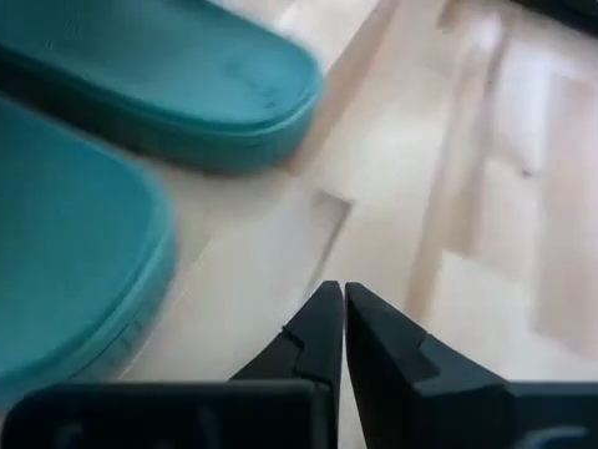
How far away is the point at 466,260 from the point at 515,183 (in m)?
0.06

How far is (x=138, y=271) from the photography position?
100mm

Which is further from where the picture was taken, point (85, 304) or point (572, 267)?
point (572, 267)

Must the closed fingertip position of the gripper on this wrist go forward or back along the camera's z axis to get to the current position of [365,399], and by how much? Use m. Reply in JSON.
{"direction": "back", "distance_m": 0.028}

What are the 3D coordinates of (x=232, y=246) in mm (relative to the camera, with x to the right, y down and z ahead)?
(-23, 8, 139)

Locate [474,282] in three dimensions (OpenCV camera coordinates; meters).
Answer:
(0.067, 0.022, 0.152)

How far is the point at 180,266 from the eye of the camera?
13.1 centimetres

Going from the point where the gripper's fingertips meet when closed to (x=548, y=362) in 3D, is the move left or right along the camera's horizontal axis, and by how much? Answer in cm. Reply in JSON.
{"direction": "right", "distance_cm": 7.7}

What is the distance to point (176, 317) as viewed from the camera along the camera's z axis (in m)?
0.12

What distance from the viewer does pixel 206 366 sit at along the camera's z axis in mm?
116

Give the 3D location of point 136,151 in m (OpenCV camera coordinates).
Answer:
(-0.060, -0.027, 0.150)

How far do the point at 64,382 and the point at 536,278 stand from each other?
0.17 meters

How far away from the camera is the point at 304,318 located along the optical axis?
81 mm

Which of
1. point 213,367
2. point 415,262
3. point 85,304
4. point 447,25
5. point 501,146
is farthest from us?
point 447,25

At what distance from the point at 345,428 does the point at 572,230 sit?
0.14 metres

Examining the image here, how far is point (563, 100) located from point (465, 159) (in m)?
0.11

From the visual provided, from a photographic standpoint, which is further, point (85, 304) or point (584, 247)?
point (584, 247)

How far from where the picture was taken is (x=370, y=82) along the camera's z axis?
206 mm

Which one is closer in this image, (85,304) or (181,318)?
(85,304)

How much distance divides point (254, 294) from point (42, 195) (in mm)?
66

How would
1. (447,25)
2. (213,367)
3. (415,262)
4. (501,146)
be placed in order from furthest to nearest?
(447,25)
(501,146)
(415,262)
(213,367)

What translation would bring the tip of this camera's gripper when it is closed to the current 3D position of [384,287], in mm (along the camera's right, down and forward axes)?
(18, 2, 34)

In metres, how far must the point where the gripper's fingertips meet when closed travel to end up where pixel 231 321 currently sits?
0.04

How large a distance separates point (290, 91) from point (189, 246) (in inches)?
2.69

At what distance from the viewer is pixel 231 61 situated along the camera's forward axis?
0.15 m

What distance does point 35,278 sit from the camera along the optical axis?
9.2cm

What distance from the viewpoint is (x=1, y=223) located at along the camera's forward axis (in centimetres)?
9.8
